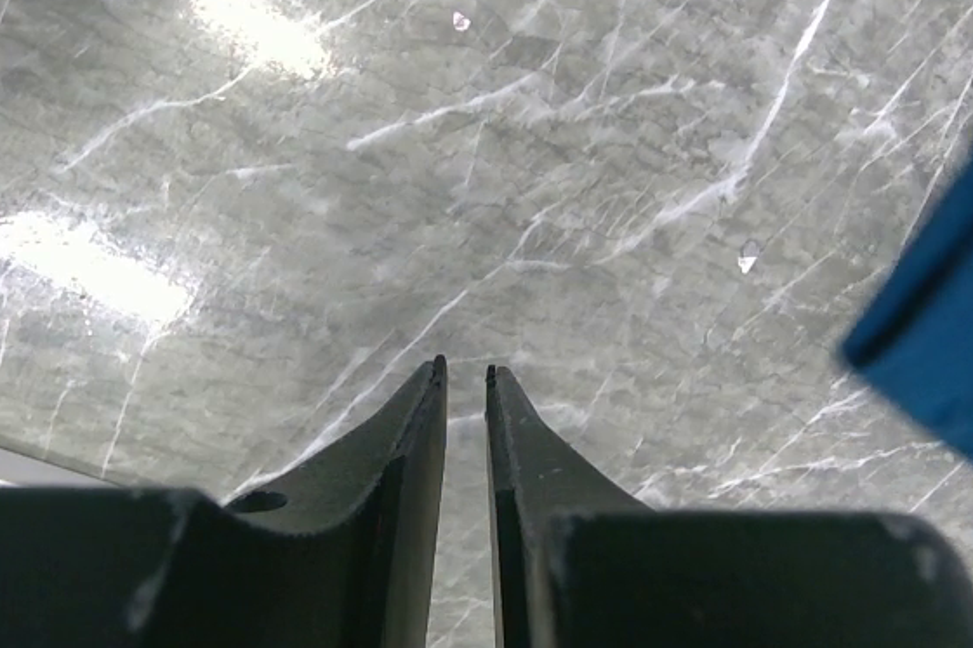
### On which side, left or right, of the fingers is the blue cloth near 953,341?
It's right for the blue cloth near 953,341.

### Please estimate how far the blue cloth near 953,341 lies ahead of the gripper tips along its pointing axis.
Roughly 14.0 centimeters.

